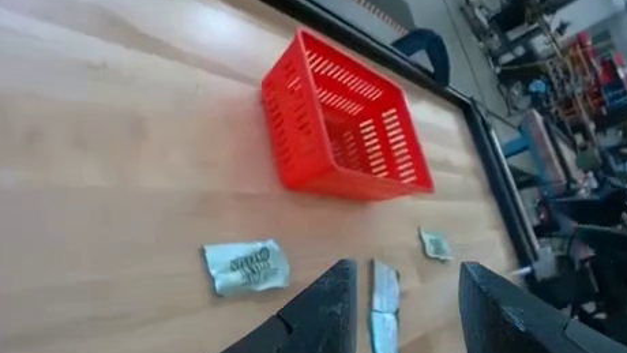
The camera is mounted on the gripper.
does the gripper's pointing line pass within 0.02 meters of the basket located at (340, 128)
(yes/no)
No
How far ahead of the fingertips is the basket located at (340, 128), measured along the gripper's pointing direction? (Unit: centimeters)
32 centimeters more.
